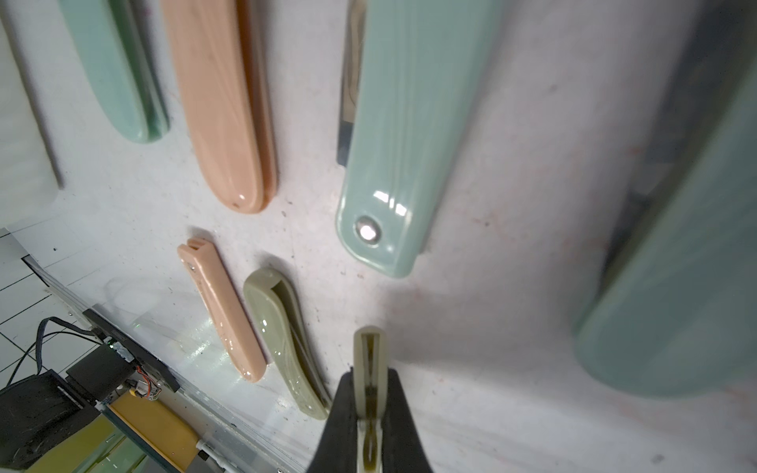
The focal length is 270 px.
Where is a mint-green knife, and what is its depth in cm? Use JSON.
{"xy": [427, 46], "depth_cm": 3.9}
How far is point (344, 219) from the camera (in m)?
0.065
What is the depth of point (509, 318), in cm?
6.8
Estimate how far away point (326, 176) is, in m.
0.071
